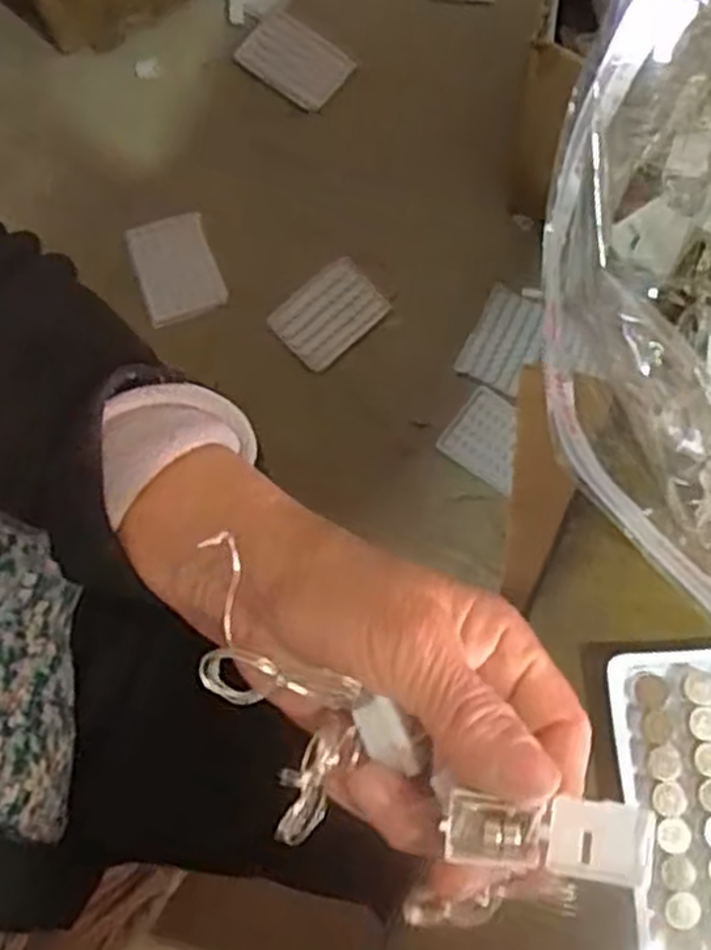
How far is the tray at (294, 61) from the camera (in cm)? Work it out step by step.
Edges: (251, 31), (337, 91)
Real span ~ 14.5 cm
Apparent span = sqrt((337 - 251)**2 + (91 - 31)**2) = 105 px
Focal length ~ 920 px
Distance from the camera = focal length * real span / apparent span = 920 * 14.5 / 105 = 127.0 cm
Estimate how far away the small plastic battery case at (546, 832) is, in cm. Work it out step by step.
Edges: (443, 818), (652, 848)
Real span ~ 5.7 cm
Apparent span = sqrt((652 - 443)**2 + (848 - 818)**2) = 211 px
Distance from the camera = focal length * real span / apparent span = 920 * 5.7 / 211 = 24.9 cm
